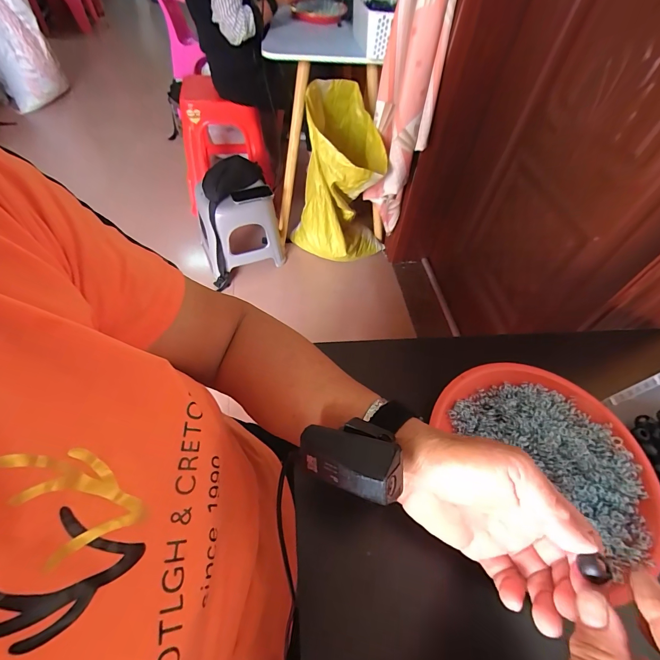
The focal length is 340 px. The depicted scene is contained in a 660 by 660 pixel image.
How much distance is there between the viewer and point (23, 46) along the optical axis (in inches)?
72.24

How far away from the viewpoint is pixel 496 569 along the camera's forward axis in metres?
0.24

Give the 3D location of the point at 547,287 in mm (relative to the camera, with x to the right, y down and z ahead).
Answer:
(590, -116, 931)

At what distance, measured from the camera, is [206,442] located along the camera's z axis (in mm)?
230

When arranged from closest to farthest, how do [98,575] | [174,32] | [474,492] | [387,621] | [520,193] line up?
[98,575], [474,492], [387,621], [520,193], [174,32]

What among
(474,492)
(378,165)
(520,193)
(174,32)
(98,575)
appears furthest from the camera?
(174,32)

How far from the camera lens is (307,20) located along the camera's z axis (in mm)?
1274

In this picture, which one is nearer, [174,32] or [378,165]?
[378,165]

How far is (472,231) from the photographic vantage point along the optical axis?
134.8 centimetres

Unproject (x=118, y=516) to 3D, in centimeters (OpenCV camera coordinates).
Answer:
(-10.8, 9.5, 17.5)

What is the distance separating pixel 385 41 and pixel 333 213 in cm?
53.6

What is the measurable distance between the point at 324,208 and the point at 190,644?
50.78 inches

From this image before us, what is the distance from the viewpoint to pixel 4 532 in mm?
145

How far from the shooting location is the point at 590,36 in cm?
68.2

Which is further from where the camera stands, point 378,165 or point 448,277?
point 448,277

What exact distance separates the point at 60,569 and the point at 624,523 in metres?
0.39

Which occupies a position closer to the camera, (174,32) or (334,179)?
(334,179)

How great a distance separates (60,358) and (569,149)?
1.11 metres

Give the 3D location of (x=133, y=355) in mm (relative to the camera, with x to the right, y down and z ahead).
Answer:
(-118, 15, 206)

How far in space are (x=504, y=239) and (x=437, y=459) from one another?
1.13m

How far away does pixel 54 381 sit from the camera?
17.2 centimetres

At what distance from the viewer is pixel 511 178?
106.1 cm

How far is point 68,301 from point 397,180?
1147mm
